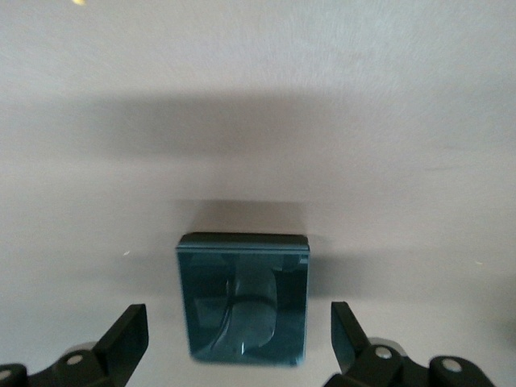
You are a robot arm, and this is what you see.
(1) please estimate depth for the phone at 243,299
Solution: 0.17 meters.
